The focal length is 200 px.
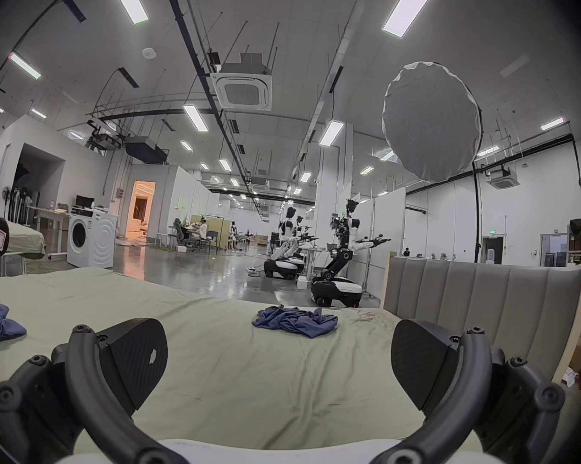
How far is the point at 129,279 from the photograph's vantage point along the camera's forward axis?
90.8cm

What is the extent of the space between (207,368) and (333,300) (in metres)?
2.369

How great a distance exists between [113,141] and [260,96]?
6035mm

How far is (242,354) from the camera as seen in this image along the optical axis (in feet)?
1.715

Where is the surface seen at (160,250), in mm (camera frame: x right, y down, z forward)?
(-3889, 593, 5213)

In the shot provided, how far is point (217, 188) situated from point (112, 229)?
5.641 metres

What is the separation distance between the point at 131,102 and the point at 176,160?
10.174 feet

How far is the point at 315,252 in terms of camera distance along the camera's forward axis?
4.463 metres

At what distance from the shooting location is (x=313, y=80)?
4458 millimetres

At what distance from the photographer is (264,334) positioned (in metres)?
0.684

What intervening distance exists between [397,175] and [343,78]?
17.637ft

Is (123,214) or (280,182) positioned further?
(280,182)

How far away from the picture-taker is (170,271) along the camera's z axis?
10.589 ft

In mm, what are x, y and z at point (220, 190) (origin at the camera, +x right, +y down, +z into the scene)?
(-2755, -1622, 7480)

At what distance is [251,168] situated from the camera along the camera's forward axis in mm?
8120

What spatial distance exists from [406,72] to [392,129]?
18.50 inches

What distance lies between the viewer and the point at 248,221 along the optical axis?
7.528 metres

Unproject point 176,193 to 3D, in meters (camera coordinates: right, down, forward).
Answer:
(-4.090, -1.387, 6.377)

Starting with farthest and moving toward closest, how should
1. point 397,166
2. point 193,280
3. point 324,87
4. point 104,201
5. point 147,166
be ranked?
point 397,166 > point 147,166 > point 104,201 > point 324,87 > point 193,280

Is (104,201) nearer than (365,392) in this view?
No

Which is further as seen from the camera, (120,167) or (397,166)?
(397,166)

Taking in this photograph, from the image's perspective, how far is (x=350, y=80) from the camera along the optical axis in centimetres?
419.4

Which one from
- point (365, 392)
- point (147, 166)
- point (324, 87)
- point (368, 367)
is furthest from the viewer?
point (147, 166)
